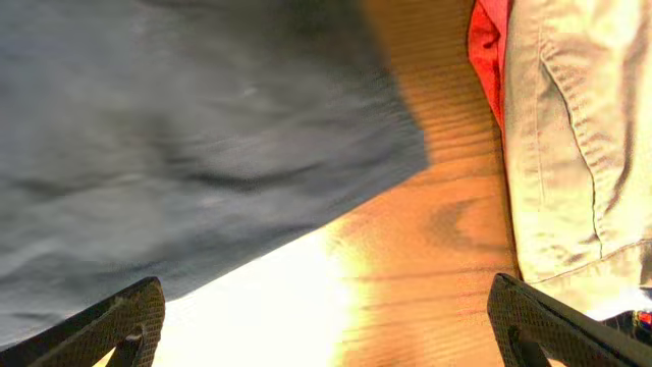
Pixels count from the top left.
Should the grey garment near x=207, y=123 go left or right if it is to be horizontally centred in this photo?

Right

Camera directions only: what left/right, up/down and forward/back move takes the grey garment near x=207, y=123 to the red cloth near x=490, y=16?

17.8 cm to the right / 6.4 cm up / 1.2 cm back

